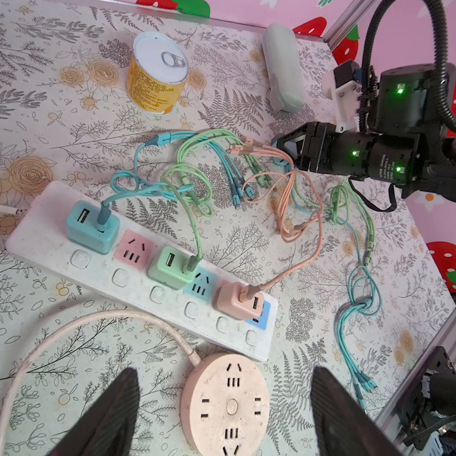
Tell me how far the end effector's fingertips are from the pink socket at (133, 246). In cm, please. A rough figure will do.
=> 23
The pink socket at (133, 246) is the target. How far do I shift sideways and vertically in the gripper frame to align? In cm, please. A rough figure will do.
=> left 10; down 6
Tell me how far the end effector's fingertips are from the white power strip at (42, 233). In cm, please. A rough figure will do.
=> 24
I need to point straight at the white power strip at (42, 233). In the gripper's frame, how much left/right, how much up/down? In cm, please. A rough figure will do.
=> left 17; down 3
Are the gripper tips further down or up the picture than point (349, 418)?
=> up
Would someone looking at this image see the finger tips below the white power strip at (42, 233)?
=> yes
